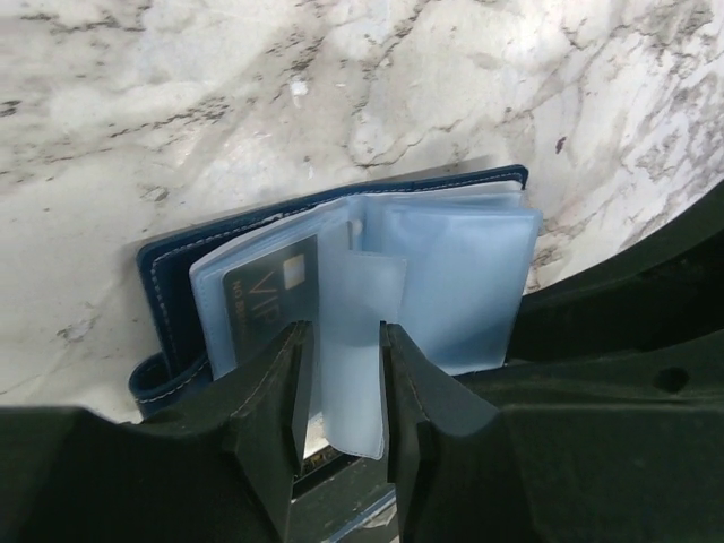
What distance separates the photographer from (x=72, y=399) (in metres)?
0.13

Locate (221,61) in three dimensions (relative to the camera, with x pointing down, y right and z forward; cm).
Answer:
(-5.7, -3.9, 11.7)

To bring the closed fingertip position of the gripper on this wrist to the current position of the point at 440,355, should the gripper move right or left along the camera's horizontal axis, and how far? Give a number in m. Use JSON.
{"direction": "right", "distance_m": 0.039}

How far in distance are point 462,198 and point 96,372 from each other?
13.8 centimetres

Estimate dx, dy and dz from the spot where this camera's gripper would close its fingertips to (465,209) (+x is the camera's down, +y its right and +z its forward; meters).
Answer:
(-0.044, 0.044, 0.015)

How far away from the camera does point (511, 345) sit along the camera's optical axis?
0.20 meters

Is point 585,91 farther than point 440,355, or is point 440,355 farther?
point 585,91

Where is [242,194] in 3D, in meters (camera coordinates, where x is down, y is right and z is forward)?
(-0.026, -0.038, 0.138)

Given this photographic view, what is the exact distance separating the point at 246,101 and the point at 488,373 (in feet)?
0.42

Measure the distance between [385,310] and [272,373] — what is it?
0.240 ft

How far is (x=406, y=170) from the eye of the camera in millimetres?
179

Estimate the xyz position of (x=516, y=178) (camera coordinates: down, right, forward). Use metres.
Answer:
(-0.041, 0.063, 0.185)

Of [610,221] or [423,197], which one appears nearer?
[423,197]

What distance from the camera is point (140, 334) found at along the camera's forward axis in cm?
13.7

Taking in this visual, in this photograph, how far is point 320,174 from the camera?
154mm

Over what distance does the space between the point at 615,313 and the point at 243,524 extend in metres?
0.16

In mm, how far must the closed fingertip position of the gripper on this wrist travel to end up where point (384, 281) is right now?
24

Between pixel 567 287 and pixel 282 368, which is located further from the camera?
pixel 567 287

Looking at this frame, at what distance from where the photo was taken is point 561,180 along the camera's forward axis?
0.872ft

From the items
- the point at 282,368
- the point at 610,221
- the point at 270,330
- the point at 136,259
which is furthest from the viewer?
the point at 610,221

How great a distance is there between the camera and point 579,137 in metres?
0.26

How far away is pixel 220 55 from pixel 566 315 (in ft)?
0.51

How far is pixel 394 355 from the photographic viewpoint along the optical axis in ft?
0.36

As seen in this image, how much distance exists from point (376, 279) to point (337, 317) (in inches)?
0.80

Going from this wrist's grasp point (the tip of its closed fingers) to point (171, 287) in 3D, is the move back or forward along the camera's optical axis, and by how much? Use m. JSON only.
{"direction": "back", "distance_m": 0.023}

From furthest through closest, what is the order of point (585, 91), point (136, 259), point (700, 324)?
point (585, 91) > point (700, 324) > point (136, 259)

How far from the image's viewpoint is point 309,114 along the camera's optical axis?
0.14 metres
